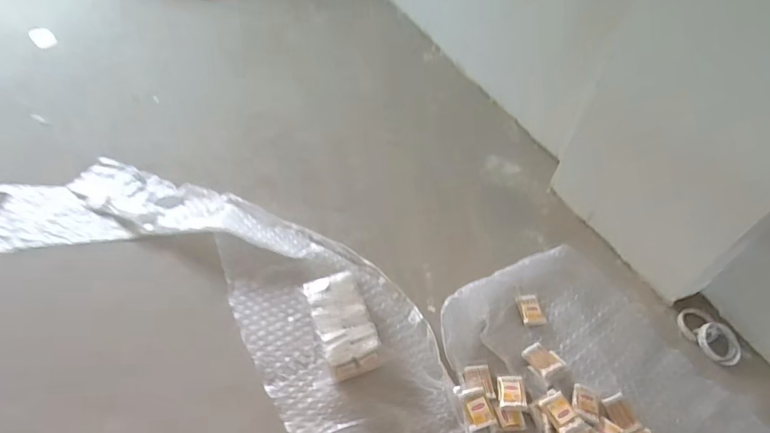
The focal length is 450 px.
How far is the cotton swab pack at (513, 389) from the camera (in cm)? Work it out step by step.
Edge pixels: (512, 375), (512, 406)
Actual span ~ 6.5 cm
Apparent span = 406 - 375 = 31 px
Depth = focal length * actual span / apparent span = 450 * 6.5 / 31 = 94.4 cm
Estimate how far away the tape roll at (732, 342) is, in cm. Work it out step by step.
Edge pixels: (698, 343), (739, 343)
Actual span ~ 9.7 cm
Apparent span = 739 - 698 = 41 px
Depth = focal length * actual span / apparent span = 450 * 9.7 / 41 = 106.5 cm
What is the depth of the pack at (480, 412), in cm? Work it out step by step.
Edge pixels: (476, 386), (488, 432)
Actual span ~ 9.8 cm
Apparent span = sqrt((488 - 476)**2 + (432 - 386)**2) = 48 px
Depth = focal length * actual span / apparent span = 450 * 9.8 / 48 = 91.9 cm
